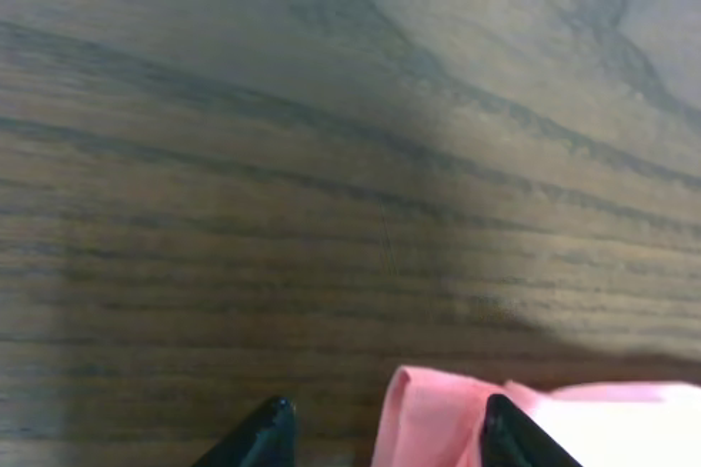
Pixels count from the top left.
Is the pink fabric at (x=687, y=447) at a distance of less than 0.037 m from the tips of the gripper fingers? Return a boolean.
false
